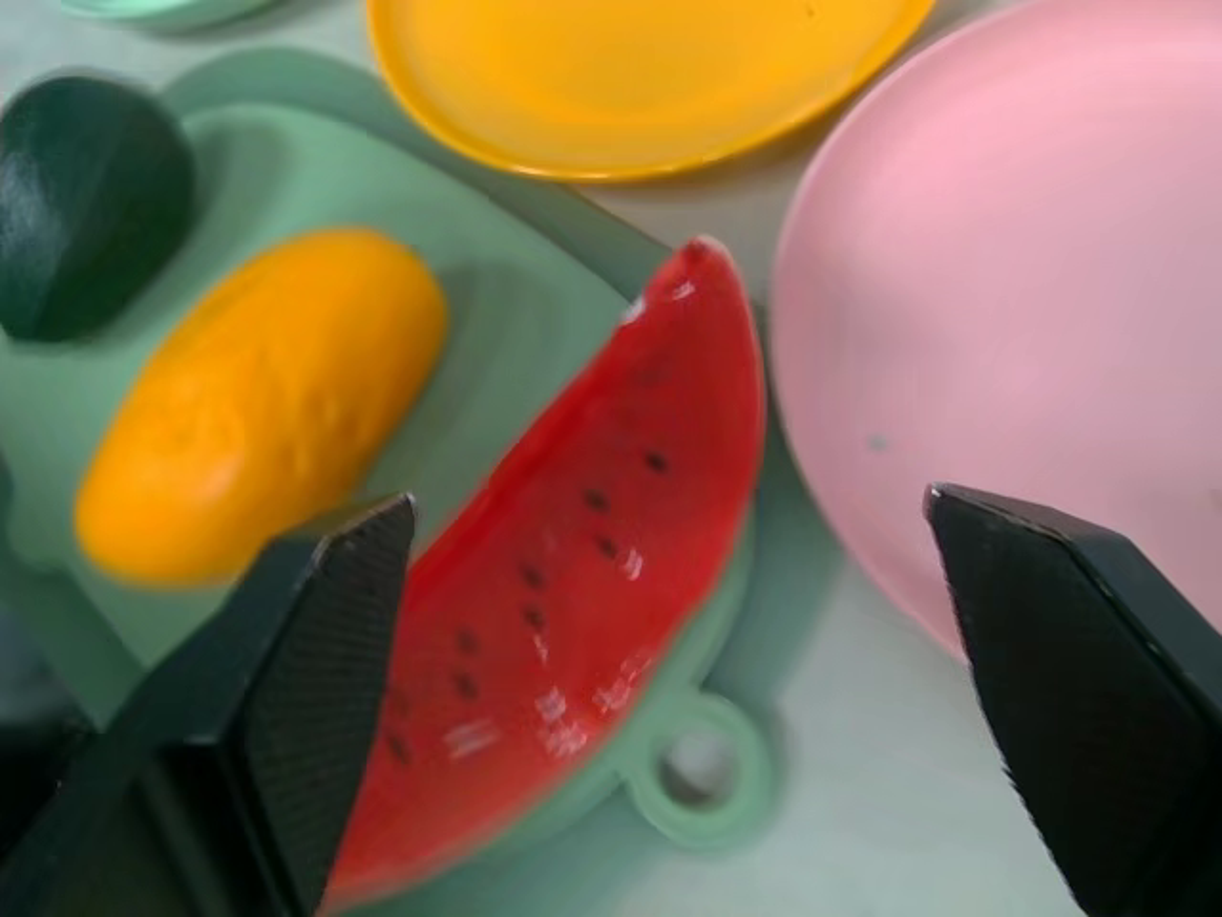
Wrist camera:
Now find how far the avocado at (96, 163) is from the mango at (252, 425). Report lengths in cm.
Around 11.8 centimetres
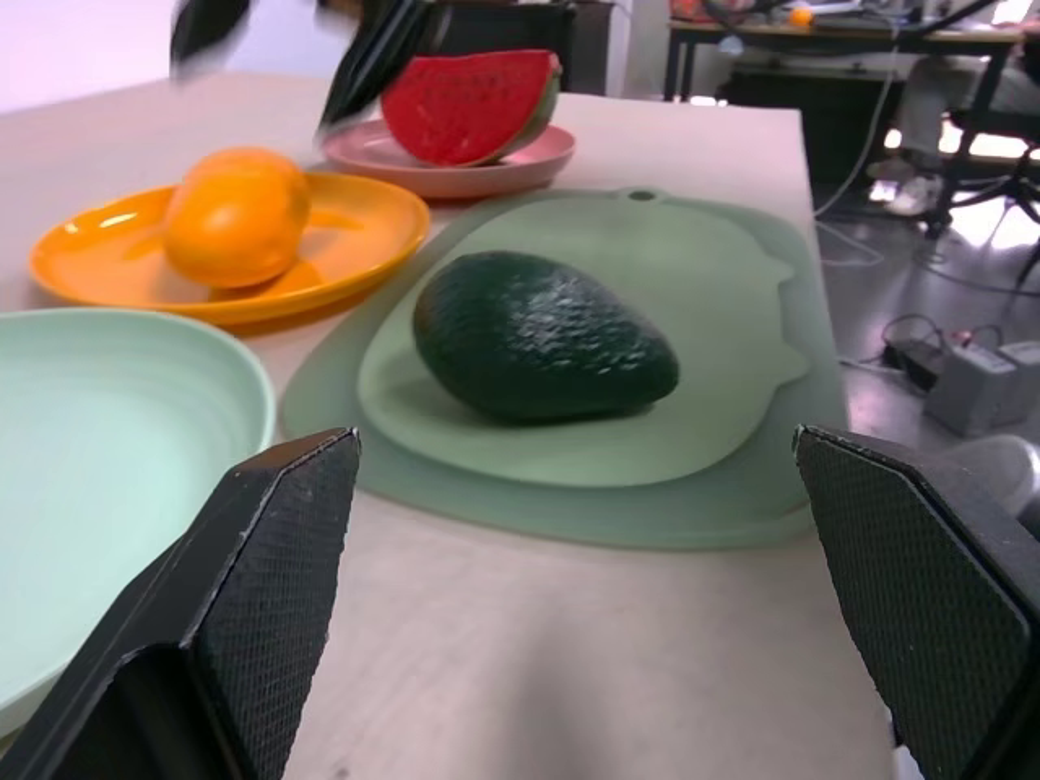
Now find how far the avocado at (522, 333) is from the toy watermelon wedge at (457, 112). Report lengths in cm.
Around 28.8 centimetres
